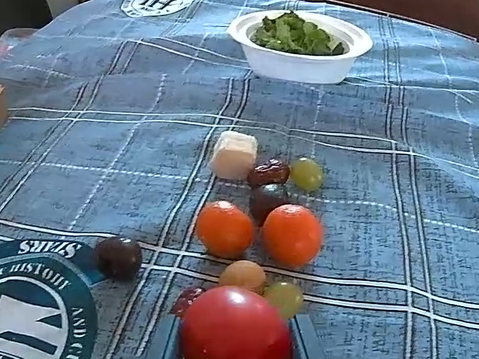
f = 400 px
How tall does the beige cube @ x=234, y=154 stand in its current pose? 2.5cm
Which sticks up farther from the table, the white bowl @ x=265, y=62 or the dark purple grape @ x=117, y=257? the white bowl
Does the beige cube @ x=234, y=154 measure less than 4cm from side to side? yep
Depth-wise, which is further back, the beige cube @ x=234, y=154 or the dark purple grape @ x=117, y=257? the beige cube
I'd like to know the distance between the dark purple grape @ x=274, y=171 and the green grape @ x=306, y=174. 2.3cm
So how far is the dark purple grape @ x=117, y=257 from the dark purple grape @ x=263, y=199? 9.6cm
